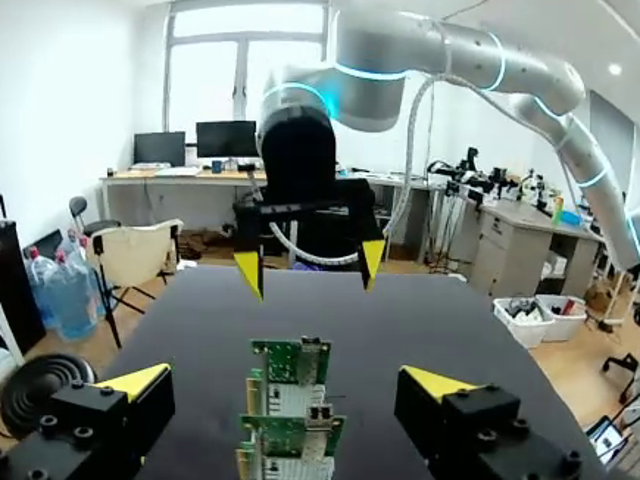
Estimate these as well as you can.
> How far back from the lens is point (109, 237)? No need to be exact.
113 cm
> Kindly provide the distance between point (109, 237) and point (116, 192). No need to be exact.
180 cm
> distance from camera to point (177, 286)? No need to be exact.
58 cm
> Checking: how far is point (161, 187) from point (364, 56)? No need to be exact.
306 cm
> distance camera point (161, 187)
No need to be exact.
286 cm
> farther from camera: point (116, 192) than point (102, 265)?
yes
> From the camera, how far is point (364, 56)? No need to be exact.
33 cm
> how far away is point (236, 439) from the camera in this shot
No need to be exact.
28 cm
